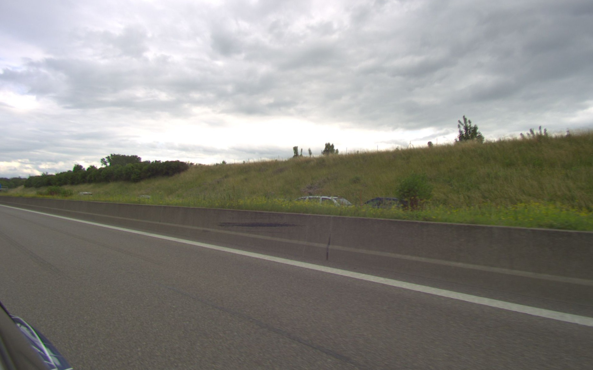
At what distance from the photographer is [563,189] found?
27.5 m

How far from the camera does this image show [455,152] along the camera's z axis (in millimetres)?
40120

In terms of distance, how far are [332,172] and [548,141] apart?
1041 inches

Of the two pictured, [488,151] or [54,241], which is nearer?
[54,241]

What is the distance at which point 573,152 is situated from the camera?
31189mm

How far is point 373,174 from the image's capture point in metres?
43.8

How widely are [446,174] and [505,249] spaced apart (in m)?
35.3

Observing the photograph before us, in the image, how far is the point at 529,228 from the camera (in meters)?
4.54

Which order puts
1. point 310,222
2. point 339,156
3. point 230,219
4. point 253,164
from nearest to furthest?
point 310,222
point 230,219
point 339,156
point 253,164

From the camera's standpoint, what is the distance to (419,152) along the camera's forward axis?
43.5 m

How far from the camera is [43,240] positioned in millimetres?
9696

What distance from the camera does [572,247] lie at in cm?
422

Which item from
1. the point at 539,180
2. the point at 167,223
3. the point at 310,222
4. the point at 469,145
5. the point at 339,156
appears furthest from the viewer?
the point at 339,156

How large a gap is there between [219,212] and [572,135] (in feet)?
131

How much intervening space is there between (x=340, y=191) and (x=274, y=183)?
15.3m

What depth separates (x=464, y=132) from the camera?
4911cm

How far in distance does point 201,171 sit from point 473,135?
192ft

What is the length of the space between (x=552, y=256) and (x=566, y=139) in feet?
128

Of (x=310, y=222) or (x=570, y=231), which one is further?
(x=310, y=222)

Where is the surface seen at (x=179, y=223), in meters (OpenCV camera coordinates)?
(-3.90, 1.24, 10.57)

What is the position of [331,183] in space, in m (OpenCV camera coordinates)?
(5.01, -0.18, 46.26)

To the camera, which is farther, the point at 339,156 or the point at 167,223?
the point at 339,156

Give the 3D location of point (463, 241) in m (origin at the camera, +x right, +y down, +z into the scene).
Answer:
(2.64, 0.87, 5.06)
